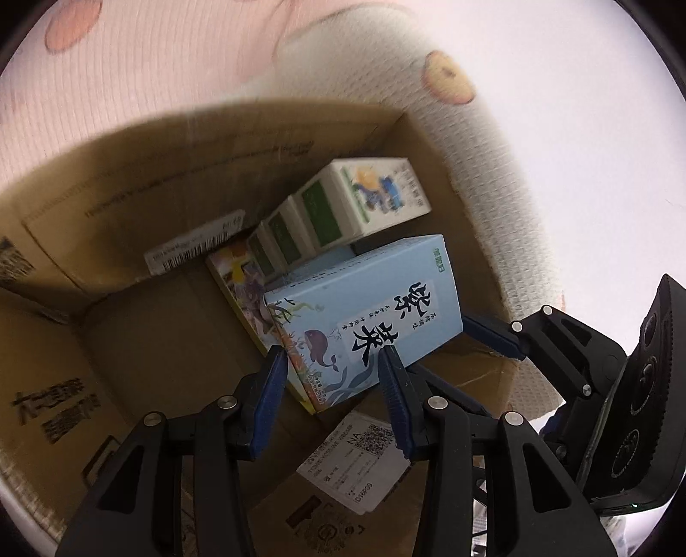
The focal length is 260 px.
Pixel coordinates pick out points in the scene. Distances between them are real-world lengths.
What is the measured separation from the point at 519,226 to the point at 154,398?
1.177 feet

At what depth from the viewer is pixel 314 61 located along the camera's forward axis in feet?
0.66

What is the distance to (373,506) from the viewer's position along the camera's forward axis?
0.13 m

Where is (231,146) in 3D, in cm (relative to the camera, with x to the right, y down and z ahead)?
(-5.2, -6.6, 10.6)

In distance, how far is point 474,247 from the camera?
201mm

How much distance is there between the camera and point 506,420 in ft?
0.20

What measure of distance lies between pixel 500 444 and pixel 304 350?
3.43 inches

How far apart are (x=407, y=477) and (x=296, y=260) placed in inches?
7.25

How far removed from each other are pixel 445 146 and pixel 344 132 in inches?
3.46

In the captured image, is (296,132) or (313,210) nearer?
(296,132)

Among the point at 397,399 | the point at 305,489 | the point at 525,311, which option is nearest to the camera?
the point at 397,399

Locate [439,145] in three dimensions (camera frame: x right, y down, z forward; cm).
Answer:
(8.1, -11.5, 18.4)

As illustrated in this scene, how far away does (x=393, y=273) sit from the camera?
127mm

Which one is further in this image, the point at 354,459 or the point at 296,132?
the point at 354,459

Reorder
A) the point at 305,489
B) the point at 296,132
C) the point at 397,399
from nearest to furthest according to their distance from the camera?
the point at 397,399 < the point at 296,132 < the point at 305,489

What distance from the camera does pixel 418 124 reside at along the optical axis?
0.599 feet

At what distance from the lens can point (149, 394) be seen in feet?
0.57

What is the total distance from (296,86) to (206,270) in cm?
22.4

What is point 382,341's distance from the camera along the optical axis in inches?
4.93

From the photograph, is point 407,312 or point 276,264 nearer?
point 407,312

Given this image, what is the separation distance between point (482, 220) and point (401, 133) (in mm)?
99

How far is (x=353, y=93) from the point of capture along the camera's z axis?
0.20m

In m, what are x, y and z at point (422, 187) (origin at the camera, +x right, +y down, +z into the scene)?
(0.069, -0.082, 0.203)
